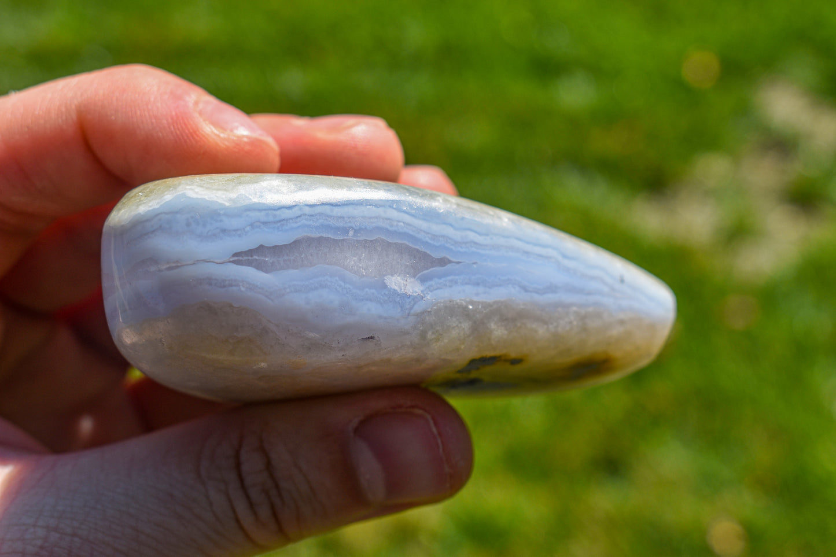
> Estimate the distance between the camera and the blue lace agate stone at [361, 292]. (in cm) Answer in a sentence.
The blue lace agate stone at [361, 292] appears at a camera distance of 14.7 cm.
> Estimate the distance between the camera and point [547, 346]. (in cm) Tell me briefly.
Point [547, 346] appears at a camera distance of 16.6 cm.
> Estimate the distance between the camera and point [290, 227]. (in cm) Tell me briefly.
Point [290, 227] appears at a camera distance of 14.5 cm.
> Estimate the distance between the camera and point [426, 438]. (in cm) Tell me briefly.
Point [426, 438] appears at a camera distance of 17.7 cm.
